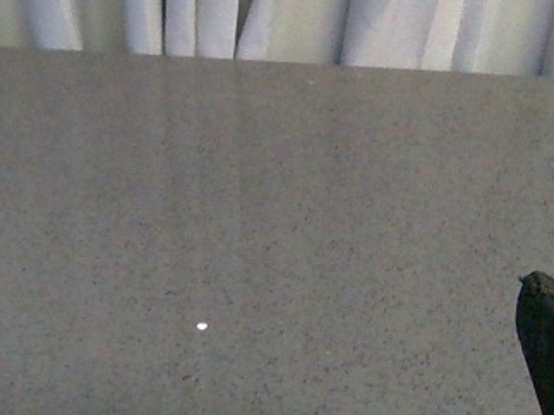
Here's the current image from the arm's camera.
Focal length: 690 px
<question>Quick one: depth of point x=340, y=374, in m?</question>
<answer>0.392</answer>
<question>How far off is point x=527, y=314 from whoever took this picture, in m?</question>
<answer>0.105</answer>
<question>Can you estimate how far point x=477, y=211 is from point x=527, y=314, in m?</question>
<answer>0.418</answer>
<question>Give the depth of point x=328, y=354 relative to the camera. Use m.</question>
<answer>0.402</answer>
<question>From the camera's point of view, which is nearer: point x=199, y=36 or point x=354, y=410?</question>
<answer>point x=354, y=410</answer>
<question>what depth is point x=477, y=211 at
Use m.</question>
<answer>0.510</answer>
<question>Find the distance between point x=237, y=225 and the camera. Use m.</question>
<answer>0.487</answer>
